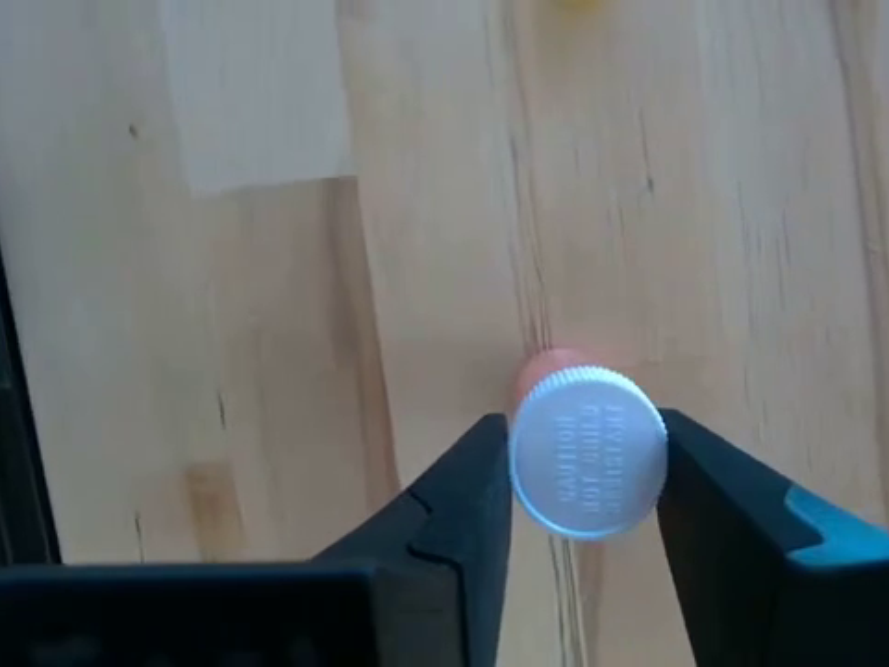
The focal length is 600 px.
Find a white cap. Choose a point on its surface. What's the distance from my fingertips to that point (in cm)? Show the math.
Where the fingertips would meet: at (586, 436), depth ~ 10.9 cm
White cap: at (588, 441), depth ~ 9.4 cm
Ahead = object depth - fingertip depth = 9.4 - 10.9 = -1.5 cm
Right of the fingertips ~ -0.1 cm
Down from the fingertips ~ -0.2 cm
Distance = sqrt(ahead**2 + right**2 + down**2) = sqrt((-1.5)**2 + (-0.1)**2 + (-0.2)**2) = 1.5 cm
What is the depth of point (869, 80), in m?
0.148
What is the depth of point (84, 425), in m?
0.158
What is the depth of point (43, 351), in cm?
15.6
